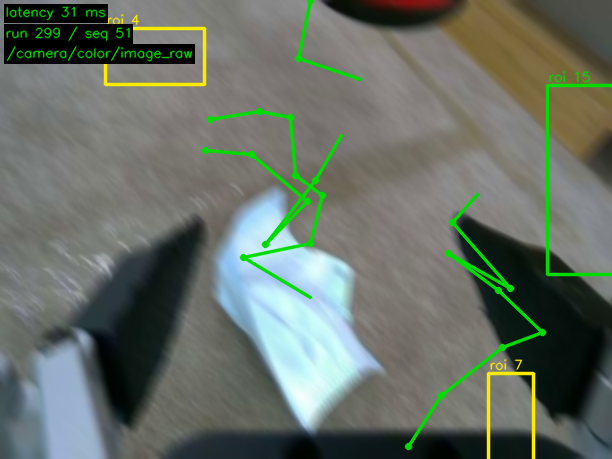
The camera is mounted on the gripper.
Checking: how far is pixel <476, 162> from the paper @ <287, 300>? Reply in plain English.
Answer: Taking depth into account, pixel <476, 162> and the paper @ <287, 300> are 39.0 cm apart.
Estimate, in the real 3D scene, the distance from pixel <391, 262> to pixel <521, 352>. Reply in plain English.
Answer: Straight-line distance, pixel <391, 262> to pixel <521, 352>: 20.3 cm.
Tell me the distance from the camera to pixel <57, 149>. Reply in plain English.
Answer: By my estimate, pixel <57, 149> is 23.5 cm from the camera.
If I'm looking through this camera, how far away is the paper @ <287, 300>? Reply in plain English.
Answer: Looking through the camera, the paper @ <287, 300> is about 20.1 cm away.
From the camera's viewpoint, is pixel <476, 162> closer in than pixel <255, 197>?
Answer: no
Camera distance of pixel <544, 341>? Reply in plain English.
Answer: The distance between the lens and pixel <544, 341> is 8.4 cm.
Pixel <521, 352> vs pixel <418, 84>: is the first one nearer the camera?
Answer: yes
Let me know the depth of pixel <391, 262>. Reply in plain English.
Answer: The range from the camera to pixel <391, 262> is 29.5 cm.
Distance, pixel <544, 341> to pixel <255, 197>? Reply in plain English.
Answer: Pixel <255, 197> lies at a distance from pixel <544, 341> of about 22.8 cm.
